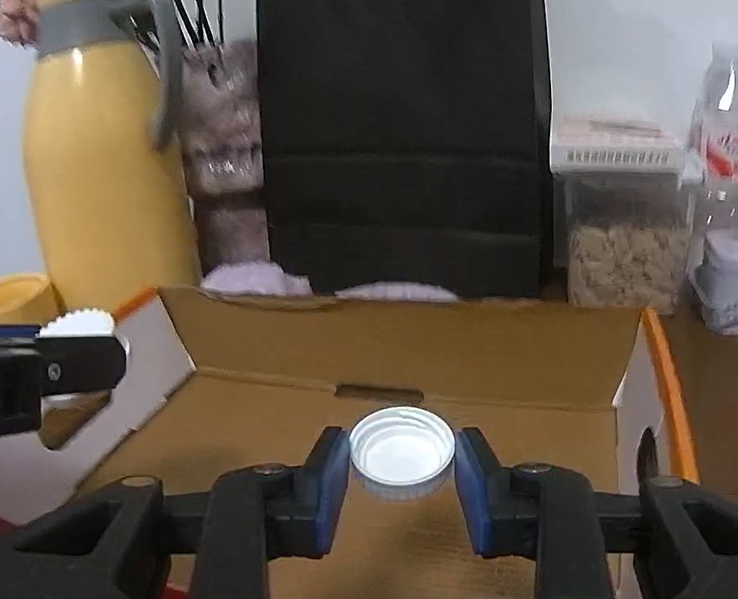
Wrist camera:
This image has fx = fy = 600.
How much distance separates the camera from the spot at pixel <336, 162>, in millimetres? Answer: 519 mm
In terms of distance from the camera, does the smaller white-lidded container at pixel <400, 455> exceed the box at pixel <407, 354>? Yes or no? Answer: No
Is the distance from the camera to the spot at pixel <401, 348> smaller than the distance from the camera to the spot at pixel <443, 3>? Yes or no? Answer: Yes
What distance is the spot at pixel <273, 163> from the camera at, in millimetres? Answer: 546 mm
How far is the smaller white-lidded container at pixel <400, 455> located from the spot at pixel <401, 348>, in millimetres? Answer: 224 mm
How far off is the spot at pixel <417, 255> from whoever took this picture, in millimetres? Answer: 514 mm
